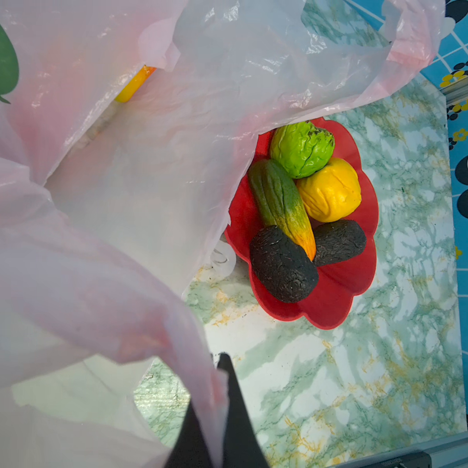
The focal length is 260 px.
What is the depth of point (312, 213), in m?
0.340
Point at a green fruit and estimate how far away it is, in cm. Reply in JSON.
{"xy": [303, 145], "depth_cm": 29.6}
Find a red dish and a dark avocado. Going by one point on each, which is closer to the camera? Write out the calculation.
Red dish: pixel (344, 280), depth ≈ 34.3 cm
Dark avocado: pixel (285, 270), depth ≈ 26.2 cm
Comparison: 26.2 < 34.3
Closer: dark avocado
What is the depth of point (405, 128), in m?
0.541
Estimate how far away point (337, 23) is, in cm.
46.9
